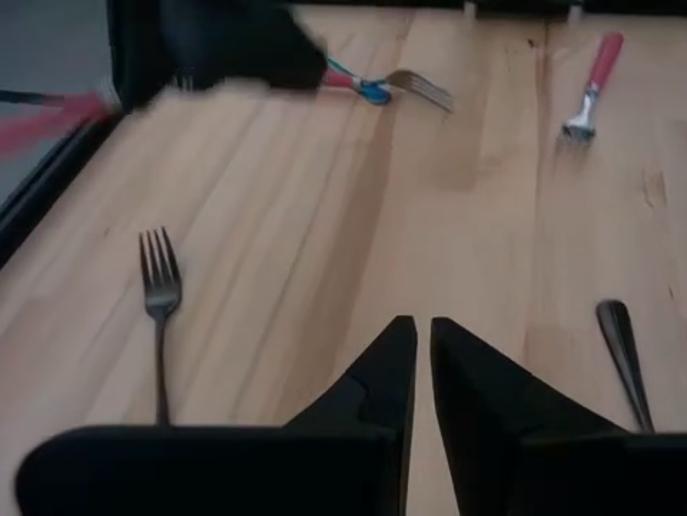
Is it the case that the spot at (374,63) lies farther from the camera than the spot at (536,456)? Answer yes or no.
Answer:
yes
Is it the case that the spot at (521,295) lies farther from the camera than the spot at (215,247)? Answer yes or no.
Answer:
no
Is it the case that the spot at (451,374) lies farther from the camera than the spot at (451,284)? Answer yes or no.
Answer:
no
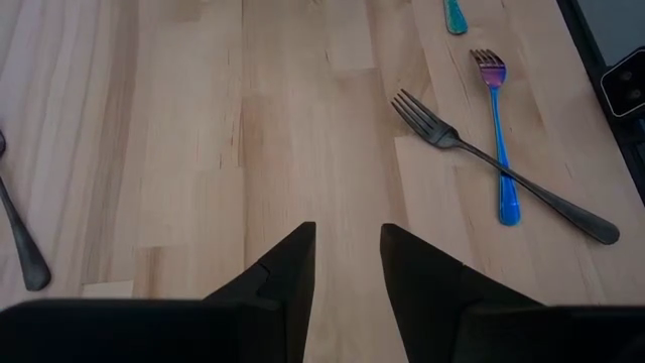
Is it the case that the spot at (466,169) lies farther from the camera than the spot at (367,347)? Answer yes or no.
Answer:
yes
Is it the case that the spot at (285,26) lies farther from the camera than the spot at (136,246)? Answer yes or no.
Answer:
yes
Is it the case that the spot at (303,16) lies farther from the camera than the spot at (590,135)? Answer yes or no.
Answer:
yes
